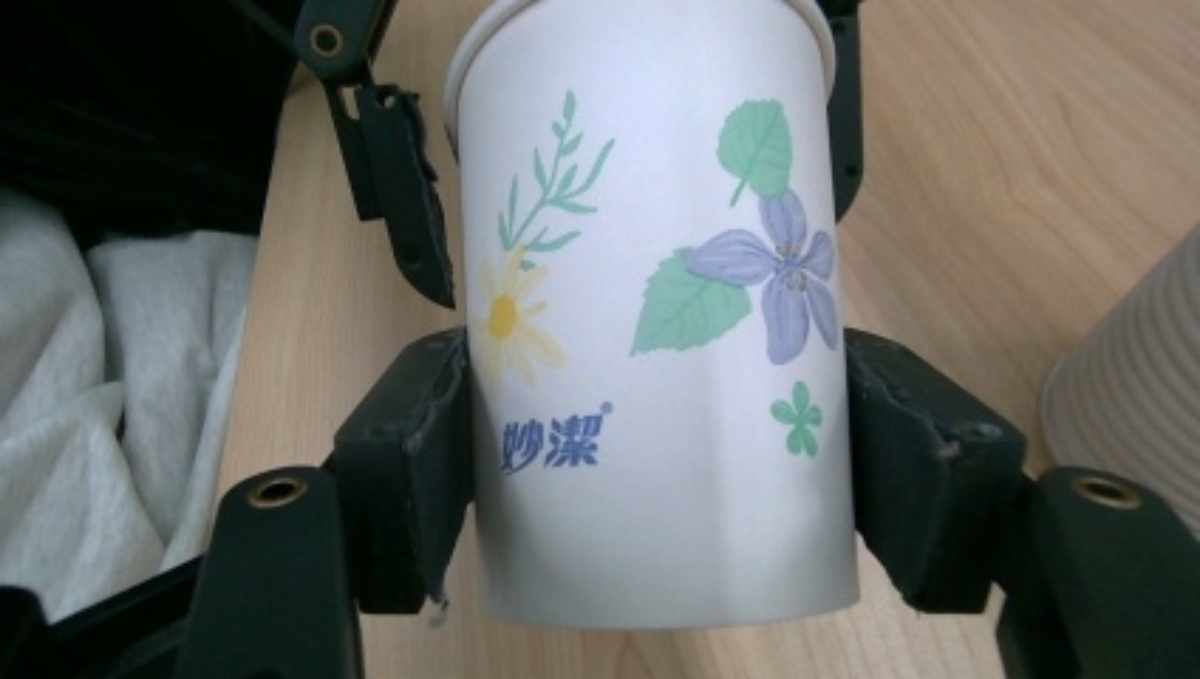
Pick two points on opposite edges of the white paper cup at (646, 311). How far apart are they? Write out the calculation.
Physical size ≈ 4.9 cm
Edges: (467, 320), (837, 302)
Size in the image = √((837 - 467)² + (320 - 302)²) = 370 px
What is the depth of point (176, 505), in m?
0.206
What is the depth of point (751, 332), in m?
0.072
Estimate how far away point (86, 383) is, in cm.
23.0
